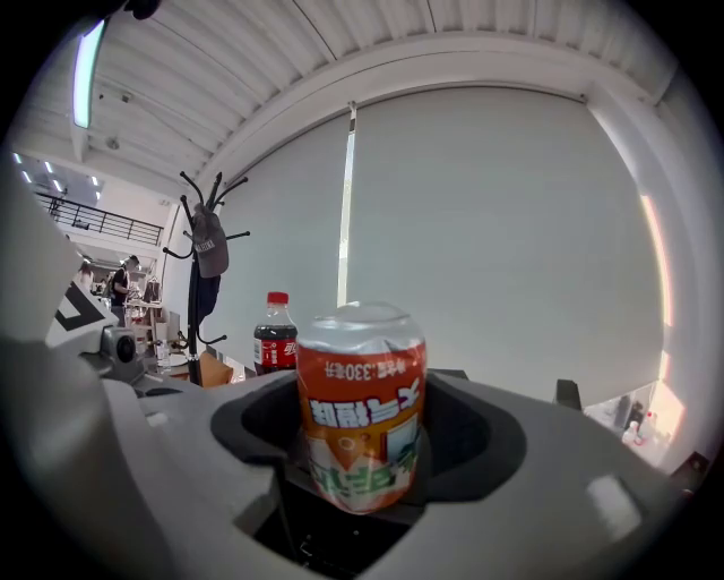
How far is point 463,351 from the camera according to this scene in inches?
21.07

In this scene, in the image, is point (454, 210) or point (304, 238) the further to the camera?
point (304, 238)

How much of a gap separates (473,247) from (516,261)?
0.168m

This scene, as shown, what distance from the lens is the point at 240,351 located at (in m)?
1.036

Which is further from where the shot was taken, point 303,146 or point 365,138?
point 303,146

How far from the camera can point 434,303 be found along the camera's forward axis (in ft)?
1.951

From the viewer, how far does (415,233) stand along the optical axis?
649 millimetres

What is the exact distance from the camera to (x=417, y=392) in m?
0.062

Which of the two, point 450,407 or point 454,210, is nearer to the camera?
point 450,407

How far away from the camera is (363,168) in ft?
2.582

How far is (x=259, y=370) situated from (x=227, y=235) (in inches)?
66.41

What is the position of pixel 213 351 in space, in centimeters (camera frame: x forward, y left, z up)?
(139.5, 158.1, -67.6)

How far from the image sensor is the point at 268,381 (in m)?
0.069

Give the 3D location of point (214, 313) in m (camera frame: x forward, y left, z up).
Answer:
(1.263, 1.361, -0.234)

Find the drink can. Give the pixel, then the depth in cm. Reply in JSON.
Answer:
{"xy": [361, 409], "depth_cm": 5.3}

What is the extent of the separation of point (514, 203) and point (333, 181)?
2.876 ft

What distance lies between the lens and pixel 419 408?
0.063 m

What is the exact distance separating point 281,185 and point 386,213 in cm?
87.8
